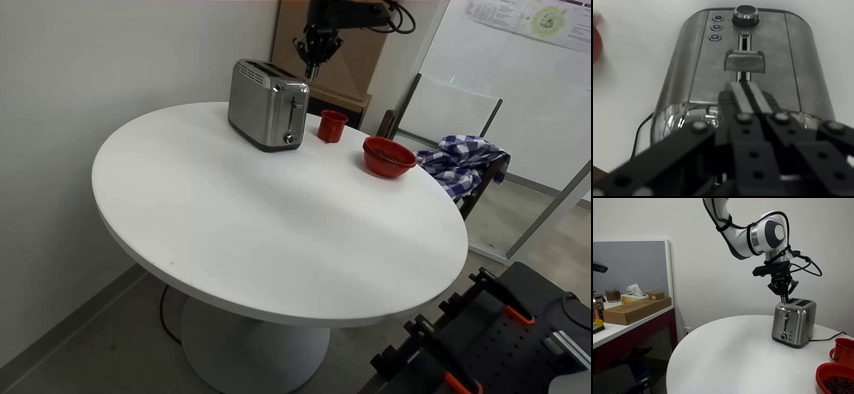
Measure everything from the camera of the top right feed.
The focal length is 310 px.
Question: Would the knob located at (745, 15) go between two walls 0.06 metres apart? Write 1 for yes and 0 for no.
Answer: 1

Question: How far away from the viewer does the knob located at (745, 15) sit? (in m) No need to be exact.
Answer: 0.31 metres

